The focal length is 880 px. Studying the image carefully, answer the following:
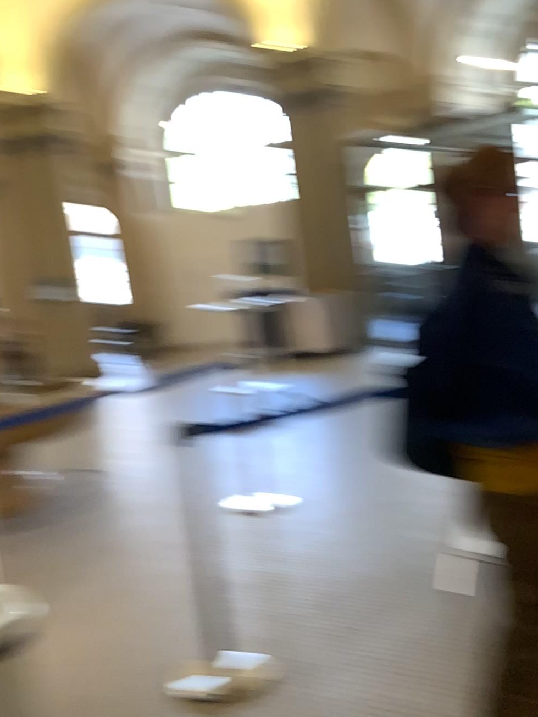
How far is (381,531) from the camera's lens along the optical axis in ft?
15.4

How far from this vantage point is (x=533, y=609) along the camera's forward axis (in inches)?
75.1

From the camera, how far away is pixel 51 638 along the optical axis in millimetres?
3724

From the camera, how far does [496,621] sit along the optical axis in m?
2.12

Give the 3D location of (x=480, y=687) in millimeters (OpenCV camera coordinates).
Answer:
(539, 839, 2234)

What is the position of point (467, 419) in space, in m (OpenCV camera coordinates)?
(0.44, 0.13, 1.93)

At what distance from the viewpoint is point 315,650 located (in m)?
3.31

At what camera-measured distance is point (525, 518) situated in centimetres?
189

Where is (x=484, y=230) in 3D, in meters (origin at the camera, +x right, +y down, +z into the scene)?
(0.47, -0.28, 1.93)

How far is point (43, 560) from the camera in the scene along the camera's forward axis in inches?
189

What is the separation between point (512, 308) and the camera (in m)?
1.83

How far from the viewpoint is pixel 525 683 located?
1.94 metres

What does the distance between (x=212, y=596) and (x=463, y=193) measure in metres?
2.67
